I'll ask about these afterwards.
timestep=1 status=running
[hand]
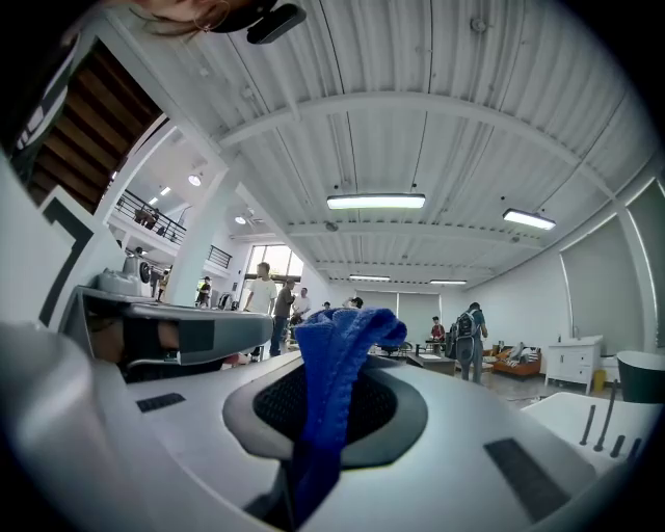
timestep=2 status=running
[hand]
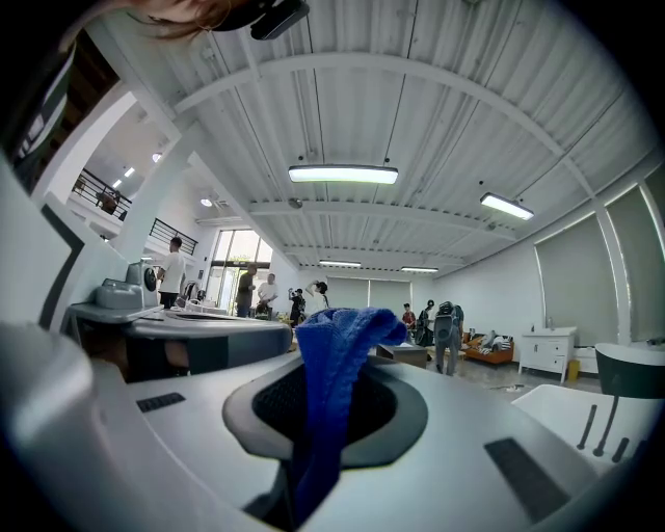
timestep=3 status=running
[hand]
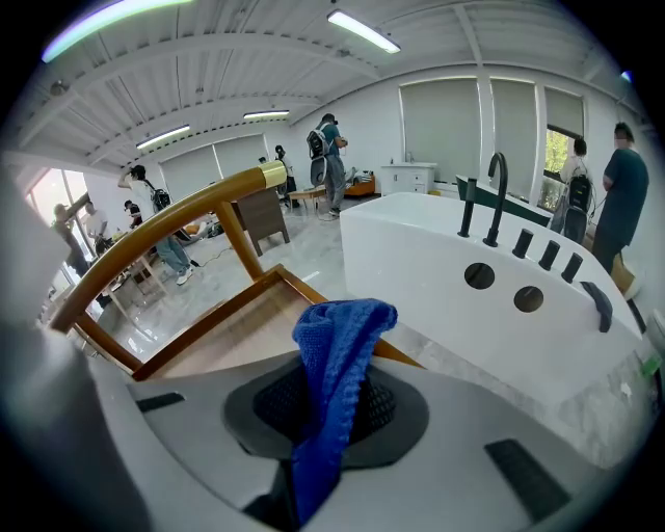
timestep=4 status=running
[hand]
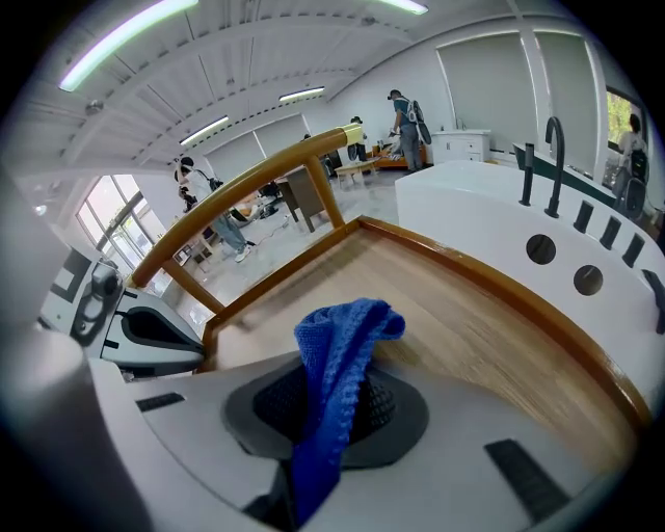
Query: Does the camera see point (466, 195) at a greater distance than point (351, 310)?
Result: yes
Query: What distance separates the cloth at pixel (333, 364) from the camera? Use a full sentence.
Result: The estimated depth of the cloth at pixel (333, 364) from the camera is 0.07 metres.
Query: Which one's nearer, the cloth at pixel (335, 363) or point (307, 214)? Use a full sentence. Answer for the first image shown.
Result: Depth-wise, of the cloth at pixel (335, 363) and point (307, 214), the nearer is the cloth at pixel (335, 363).
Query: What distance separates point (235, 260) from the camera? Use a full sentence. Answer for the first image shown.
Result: The scene depth at point (235, 260) is 6.31 metres.
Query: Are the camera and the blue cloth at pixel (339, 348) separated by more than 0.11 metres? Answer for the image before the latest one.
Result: no
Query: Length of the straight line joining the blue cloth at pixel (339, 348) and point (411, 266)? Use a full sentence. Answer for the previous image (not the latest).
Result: Measured in 3D, the distance from the blue cloth at pixel (339, 348) to point (411, 266) is 0.67 metres.
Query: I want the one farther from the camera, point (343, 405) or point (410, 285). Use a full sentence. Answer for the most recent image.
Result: Comparing point (410, 285) and point (343, 405), the more distant object is point (410, 285).
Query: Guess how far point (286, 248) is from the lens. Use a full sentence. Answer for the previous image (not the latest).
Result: Seen from the camera, point (286, 248) lies at a depth of 1.93 metres.
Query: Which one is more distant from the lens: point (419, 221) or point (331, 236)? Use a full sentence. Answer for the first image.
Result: Comparing point (331, 236) and point (419, 221), the more distant object is point (331, 236).
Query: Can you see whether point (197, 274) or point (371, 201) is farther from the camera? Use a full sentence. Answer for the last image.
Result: Ranking point (197, 274) and point (371, 201) by depth, the farther comes out as point (197, 274).
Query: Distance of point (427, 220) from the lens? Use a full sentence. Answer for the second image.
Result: The distance from the camera to point (427, 220) comes out to 2.27 metres.
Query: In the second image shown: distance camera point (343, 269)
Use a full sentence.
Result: The z-distance from the camera to point (343, 269) is 5.48 metres.
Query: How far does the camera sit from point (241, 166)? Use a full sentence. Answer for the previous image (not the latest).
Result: The distance from the camera to point (241, 166) is 4.03 metres.
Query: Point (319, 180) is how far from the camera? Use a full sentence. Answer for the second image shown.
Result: From the lens, point (319, 180) is about 1.61 metres away.
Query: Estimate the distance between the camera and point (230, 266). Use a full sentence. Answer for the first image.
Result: Point (230, 266) appears at a camera distance of 6.22 metres.
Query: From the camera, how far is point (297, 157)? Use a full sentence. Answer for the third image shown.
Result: Relative to the camera, point (297, 157) sits at a depth of 4.57 metres.
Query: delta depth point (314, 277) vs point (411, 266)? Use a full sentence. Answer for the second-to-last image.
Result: Subtracting the depth of point (411, 266) from that of point (314, 277) gives 0.72 metres.
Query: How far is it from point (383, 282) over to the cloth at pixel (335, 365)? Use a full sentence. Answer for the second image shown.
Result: The straight-line distance between point (383, 282) and the cloth at pixel (335, 365) is 5.87 metres.
